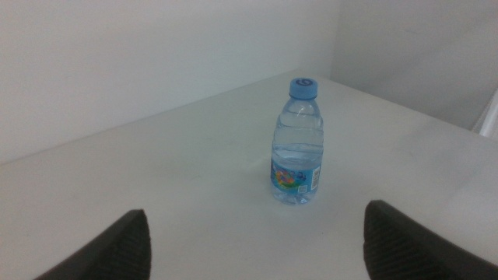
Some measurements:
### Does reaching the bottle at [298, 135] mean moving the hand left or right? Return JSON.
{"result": "right"}

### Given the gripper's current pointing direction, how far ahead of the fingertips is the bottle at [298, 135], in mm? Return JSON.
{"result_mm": 294}

